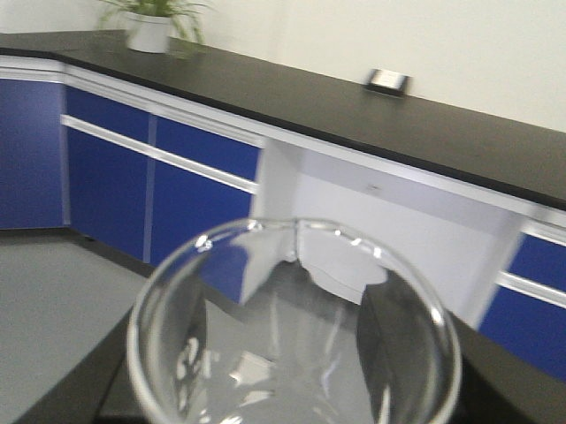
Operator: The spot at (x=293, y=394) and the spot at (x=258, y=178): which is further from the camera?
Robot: The spot at (x=258, y=178).
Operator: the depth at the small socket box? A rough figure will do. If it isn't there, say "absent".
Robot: About 165 centimetres.
